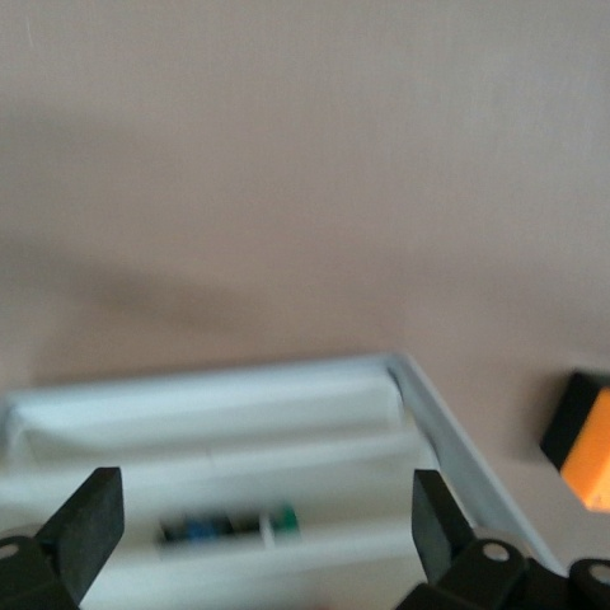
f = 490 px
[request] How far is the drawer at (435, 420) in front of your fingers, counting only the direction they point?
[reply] Roughly 11 cm.
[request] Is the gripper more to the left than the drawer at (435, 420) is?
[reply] Yep.
